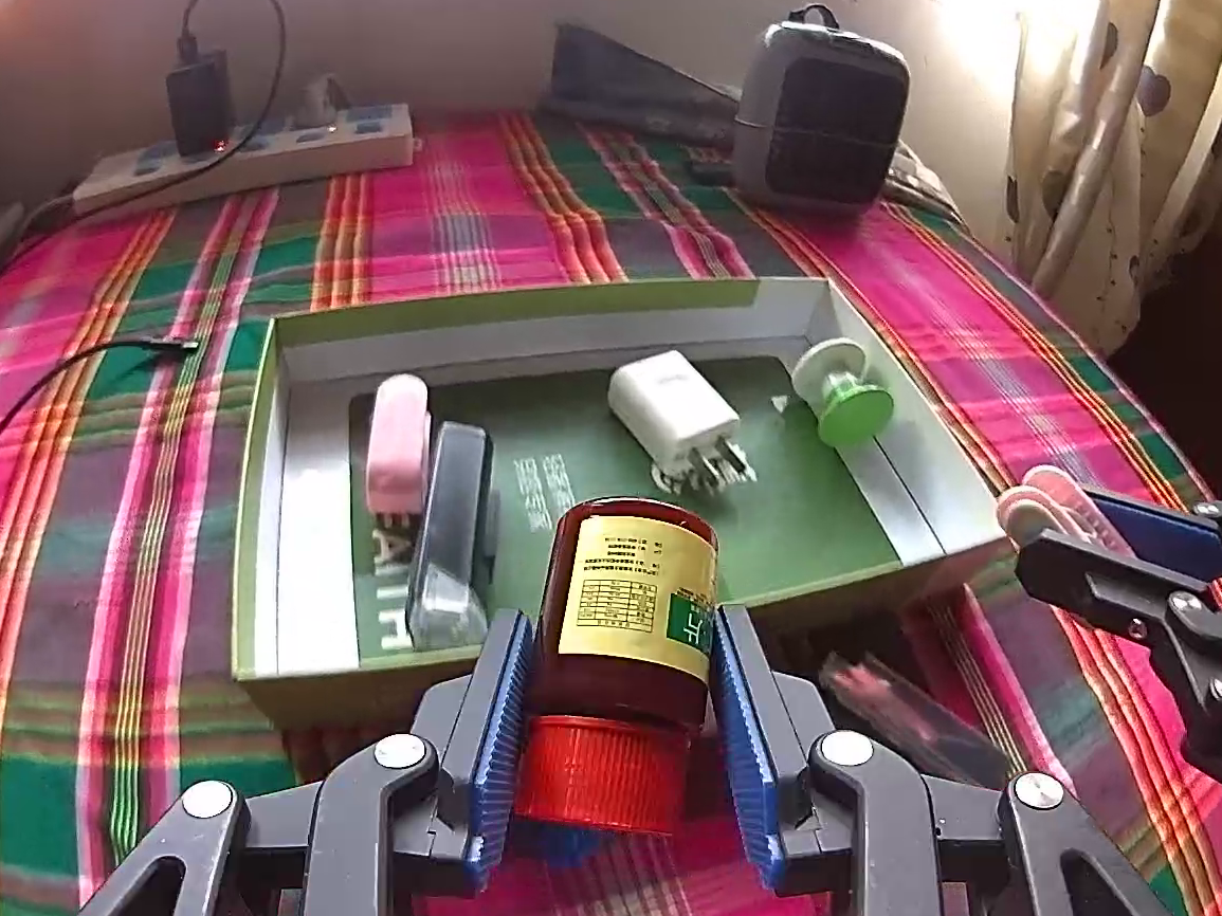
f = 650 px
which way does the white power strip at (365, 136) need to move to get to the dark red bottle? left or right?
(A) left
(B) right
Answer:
B
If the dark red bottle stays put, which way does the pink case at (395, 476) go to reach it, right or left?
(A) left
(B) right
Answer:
B
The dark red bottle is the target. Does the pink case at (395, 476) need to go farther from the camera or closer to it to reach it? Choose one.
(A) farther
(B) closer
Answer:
B
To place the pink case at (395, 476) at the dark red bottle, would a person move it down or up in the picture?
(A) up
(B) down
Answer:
B
